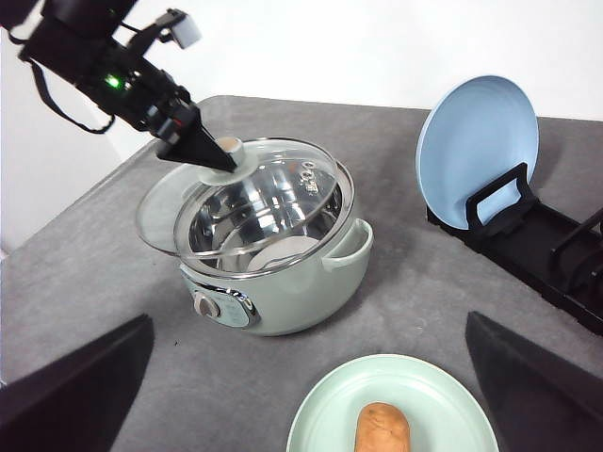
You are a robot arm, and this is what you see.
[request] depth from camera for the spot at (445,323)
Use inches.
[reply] 20.3 in, roughly.
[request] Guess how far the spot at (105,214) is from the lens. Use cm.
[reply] Maybe 85.7 cm.
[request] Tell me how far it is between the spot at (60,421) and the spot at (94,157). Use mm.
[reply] Around 1709 mm.
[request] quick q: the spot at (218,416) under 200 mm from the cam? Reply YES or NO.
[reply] NO
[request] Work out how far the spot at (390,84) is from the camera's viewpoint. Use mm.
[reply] The camera is 875 mm from the spot at (390,84).
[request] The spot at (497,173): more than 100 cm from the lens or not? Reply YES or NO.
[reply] NO
